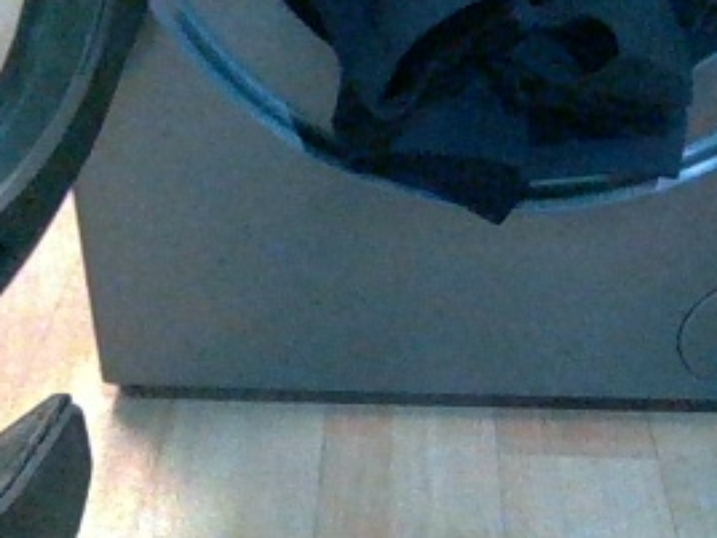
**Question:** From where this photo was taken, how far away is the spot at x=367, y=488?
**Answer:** It's 83.4 centimeters away.

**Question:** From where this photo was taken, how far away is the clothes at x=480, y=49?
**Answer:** It's 63.3 centimeters away.

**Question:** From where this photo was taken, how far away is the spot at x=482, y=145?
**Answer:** It's 67.8 centimeters away.

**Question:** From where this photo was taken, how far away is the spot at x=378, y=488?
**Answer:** It's 83.4 centimeters away.

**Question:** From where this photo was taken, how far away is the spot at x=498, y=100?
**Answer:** It's 66.2 centimeters away.

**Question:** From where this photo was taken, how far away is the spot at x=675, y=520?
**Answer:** It's 81.2 centimeters away.

